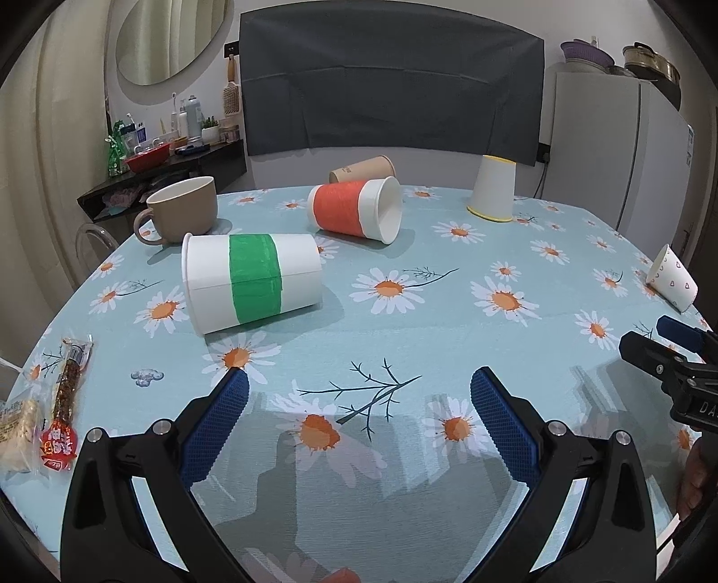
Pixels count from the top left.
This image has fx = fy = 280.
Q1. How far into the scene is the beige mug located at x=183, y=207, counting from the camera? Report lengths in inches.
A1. 10.7 in

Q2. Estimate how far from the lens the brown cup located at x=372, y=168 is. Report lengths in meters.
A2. 0.373 m

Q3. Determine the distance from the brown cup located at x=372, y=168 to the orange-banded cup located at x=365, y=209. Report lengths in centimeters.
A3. 15.6 cm

